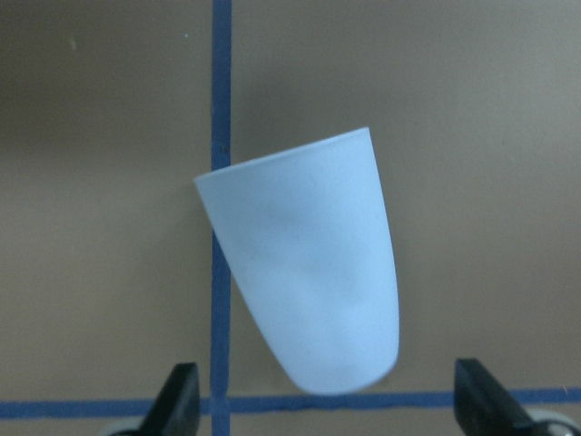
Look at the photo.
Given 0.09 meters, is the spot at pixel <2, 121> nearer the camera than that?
No
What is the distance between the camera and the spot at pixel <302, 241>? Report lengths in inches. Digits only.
7.4
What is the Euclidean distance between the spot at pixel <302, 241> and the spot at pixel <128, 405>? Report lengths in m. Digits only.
0.129
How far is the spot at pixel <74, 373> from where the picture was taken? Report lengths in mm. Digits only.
214
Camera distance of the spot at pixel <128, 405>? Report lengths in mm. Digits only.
218
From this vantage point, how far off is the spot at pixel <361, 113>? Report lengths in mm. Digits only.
225
